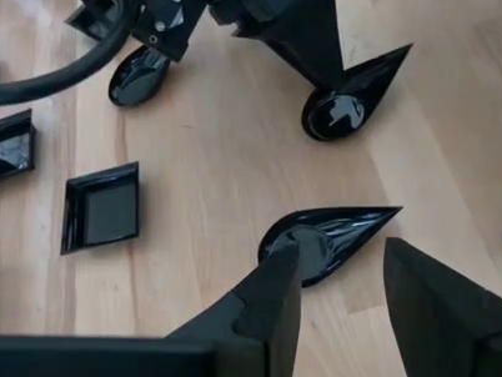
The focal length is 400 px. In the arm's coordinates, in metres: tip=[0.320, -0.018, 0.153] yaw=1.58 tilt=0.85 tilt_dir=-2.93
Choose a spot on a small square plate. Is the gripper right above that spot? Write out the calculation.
Small square plate: pixel (103, 194)
Where the gripper would land: (375, 327)
Offset right in the image ≈ -0.199 m
Offset up in the image ≈ 0.103 m
Image right, in the arm's axes = (cos(yaw), sin(yaw)) = (cos(1.58), sin(1.58)) = (-0.009, 1.000)
Image up, in the arm's axes = (-sin(yaw), cos(yaw)) = (-1.000, -0.009)
Move = offset right × image right + offset up × image up = -0.199 × (-0.009, 1.000) + 0.103 × (-1.000, -0.009) = (-0.101, -0.200) m
Target = tip + move = (0.320, -0.018) + (-0.101, -0.200) = (0.219, -0.218) m
Length of the move = √((-0.101)² + (-0.200)²) = 0.224 m
Lined up (within 0.02 m)? 0.224 ≥ 0.02, so no
